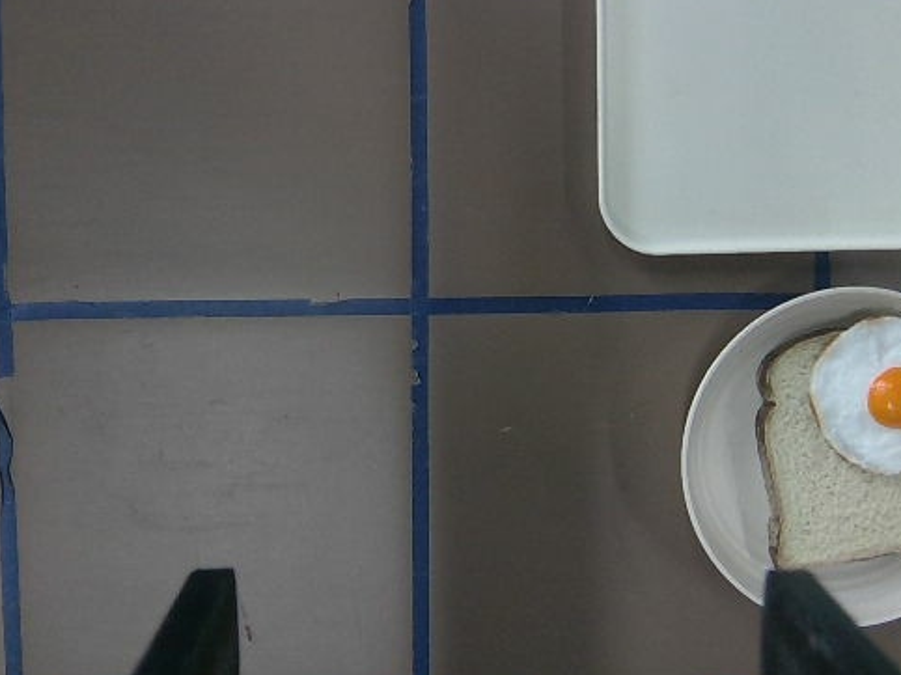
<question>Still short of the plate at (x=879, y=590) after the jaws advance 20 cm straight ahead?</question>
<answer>Yes</answer>
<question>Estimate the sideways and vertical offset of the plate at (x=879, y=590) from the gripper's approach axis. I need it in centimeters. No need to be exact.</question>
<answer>25 cm right, 16 cm down</answer>
